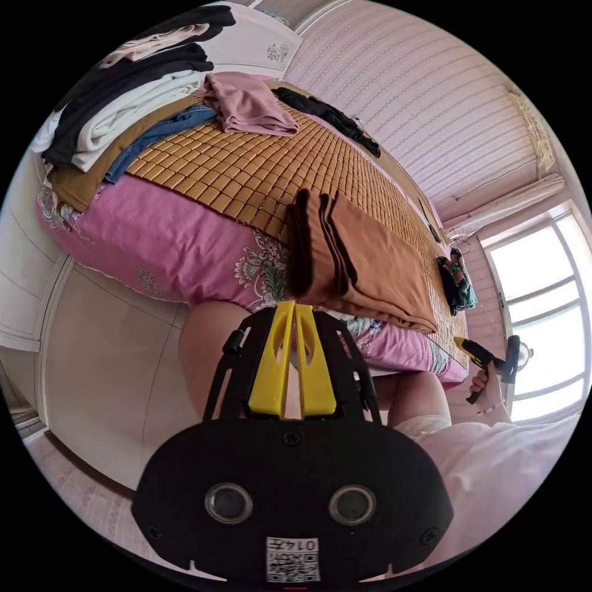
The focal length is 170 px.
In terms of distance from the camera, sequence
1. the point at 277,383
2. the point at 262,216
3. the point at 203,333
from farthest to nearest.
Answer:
1. the point at 262,216
2. the point at 203,333
3. the point at 277,383

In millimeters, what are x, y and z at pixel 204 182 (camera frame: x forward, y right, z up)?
(212, -147, 188)

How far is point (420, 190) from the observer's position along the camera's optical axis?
4.393 ft

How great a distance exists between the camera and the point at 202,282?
21.1cm

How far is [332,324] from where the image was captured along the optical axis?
0.332 feet

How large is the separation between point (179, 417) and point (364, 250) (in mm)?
788

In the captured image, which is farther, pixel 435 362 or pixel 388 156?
pixel 388 156

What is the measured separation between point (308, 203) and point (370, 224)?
17.8 cm

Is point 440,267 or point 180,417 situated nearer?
point 180,417

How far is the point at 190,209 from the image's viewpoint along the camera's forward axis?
19.8cm

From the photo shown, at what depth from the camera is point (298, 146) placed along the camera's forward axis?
0.373 meters

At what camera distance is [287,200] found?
0.281 m

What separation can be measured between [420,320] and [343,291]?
270 mm

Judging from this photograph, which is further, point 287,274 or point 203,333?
point 287,274

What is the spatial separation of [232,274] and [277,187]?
194 mm

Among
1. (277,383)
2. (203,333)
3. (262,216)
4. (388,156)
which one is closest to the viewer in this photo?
(277,383)

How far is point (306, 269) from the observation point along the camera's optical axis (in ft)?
0.739

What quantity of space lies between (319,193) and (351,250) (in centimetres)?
17.9

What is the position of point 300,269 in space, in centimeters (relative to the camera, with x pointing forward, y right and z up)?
(23.8, 0.3, 4.6)

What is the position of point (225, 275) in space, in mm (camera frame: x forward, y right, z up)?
(217, -96, 35)

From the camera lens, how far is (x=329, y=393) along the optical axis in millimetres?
65

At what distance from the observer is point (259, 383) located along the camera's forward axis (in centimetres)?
6.8

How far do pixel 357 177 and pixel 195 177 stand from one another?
0.518 metres
